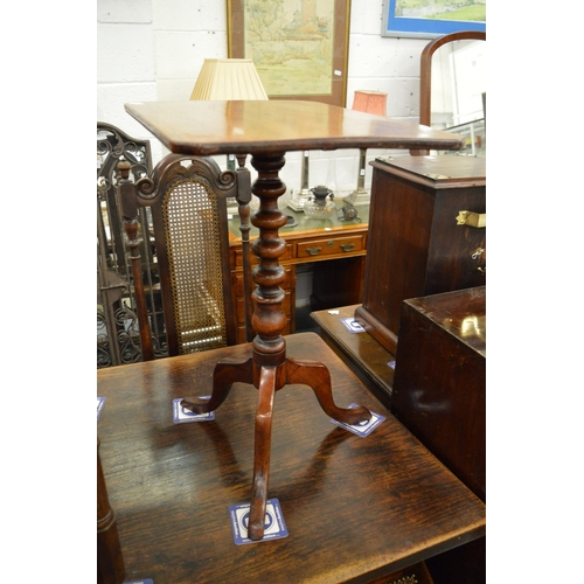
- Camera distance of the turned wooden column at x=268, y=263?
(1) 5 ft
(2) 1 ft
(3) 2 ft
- (1) 5 ft
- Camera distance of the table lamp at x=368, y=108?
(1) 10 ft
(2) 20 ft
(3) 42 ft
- (1) 10 ft
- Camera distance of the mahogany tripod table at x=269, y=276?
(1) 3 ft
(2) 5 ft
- (2) 5 ft
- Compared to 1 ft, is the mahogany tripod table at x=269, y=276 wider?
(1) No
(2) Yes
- (2) Yes
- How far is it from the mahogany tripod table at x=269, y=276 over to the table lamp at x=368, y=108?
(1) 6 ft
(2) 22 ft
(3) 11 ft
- (1) 6 ft
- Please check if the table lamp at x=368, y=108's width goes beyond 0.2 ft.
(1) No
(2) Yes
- (2) Yes
